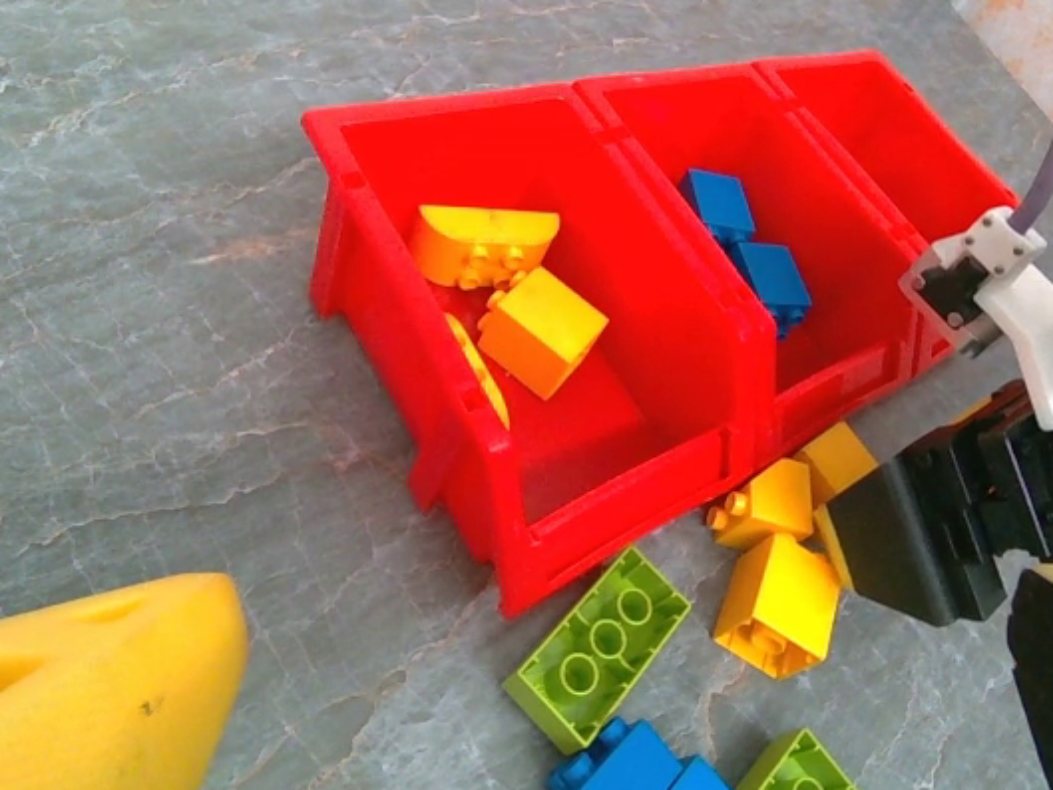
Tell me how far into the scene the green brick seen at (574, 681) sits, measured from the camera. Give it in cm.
26
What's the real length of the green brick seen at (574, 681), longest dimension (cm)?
7
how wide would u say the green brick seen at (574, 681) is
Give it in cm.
3
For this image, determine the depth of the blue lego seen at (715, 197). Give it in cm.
41
